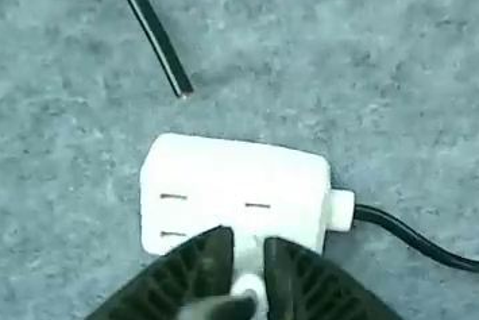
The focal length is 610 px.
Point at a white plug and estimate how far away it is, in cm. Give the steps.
Location: (258, 189)
Edge pixels: (140, 195), (350, 222)
Size in the image = sqrt((350 - 140)**2 + (222 - 195)**2) = 212 px
Actual size ~ 5.7 cm
Depth = focal length * actual size / size in the image = 610 * 5.7 / 212 = 16.4 cm
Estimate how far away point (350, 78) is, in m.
0.160
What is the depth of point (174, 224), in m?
0.160
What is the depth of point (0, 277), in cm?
18.8
